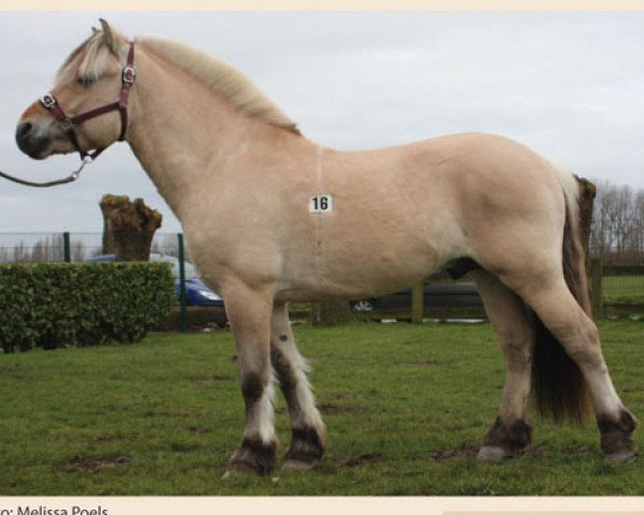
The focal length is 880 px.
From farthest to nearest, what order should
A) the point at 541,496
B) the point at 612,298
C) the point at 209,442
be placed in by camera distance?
the point at 612,298
the point at 209,442
the point at 541,496

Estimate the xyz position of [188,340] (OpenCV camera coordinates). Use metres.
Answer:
(-2.34, 1.46, 15.41)

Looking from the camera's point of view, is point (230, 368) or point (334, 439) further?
point (230, 368)

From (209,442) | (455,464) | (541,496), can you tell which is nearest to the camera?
(541,496)

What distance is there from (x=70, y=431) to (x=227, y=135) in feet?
9.87

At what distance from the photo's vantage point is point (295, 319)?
770 inches

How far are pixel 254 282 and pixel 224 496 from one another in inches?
49.0

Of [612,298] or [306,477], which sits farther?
[612,298]

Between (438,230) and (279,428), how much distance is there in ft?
8.32

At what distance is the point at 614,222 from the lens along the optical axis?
18.0 meters

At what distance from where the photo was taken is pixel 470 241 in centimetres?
539

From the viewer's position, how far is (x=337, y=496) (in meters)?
4.82

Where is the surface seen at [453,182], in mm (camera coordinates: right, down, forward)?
(810, -460, 5410)

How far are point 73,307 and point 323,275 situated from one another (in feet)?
33.1

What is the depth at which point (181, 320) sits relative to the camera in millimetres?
18141

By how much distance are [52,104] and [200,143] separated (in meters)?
0.94

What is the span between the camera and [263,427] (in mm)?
5453

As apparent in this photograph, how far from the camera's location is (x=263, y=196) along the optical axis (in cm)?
539

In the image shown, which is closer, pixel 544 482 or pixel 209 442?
pixel 544 482

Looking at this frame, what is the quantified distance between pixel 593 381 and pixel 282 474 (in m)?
2.01

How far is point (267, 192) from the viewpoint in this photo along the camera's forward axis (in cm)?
540

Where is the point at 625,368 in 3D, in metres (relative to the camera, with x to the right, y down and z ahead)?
(3.45, 1.26, 9.99)

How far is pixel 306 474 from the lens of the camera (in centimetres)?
543
